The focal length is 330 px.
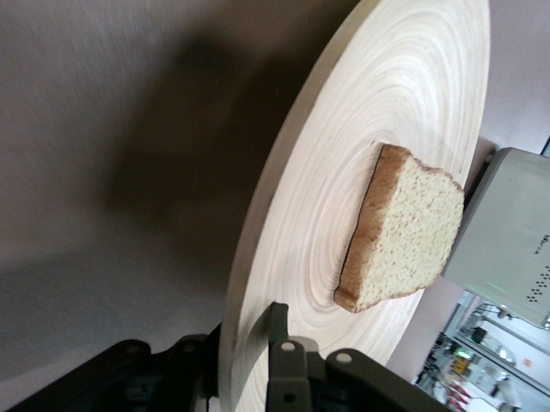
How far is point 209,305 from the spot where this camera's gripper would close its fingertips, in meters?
0.035

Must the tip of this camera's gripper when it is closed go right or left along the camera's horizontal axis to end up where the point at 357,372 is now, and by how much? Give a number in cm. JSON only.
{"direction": "right", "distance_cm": 3.5}

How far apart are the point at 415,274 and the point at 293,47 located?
0.203 metres

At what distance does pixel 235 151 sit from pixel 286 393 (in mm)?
101

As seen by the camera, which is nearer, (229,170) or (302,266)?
(229,170)

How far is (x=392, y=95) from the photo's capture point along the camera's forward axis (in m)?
0.176

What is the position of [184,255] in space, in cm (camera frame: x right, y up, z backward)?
(-4.4, -2.1, -15.6)

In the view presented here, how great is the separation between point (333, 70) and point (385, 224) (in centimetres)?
12.1

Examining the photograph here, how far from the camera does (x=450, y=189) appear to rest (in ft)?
0.844

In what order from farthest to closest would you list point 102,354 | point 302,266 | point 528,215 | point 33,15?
1. point 528,215
2. point 302,266
3. point 102,354
4. point 33,15

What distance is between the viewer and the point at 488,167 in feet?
1.657

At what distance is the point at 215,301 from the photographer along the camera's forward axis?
0.186 meters

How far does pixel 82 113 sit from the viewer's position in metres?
0.101

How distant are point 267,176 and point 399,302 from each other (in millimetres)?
244

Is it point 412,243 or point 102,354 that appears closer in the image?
point 102,354

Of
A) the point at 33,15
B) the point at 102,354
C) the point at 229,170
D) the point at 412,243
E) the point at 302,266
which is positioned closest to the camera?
the point at 33,15

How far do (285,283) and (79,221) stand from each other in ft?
0.304

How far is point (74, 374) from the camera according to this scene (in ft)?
0.325

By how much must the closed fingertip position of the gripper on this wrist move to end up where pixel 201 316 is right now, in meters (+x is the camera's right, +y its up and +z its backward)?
(-0.032, 0.004, -0.019)

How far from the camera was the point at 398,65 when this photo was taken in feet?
0.535

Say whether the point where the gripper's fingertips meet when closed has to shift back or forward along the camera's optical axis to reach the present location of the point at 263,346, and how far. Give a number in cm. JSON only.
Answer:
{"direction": "back", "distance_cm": 2.4}

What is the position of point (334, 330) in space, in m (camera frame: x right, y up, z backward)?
(0.040, -0.084, -0.231)

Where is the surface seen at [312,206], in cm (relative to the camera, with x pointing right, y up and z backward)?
(1.7, 0.2, -16.2)

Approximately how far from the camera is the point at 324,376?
109 millimetres

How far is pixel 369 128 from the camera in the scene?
176mm

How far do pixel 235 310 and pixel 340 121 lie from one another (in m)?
0.095
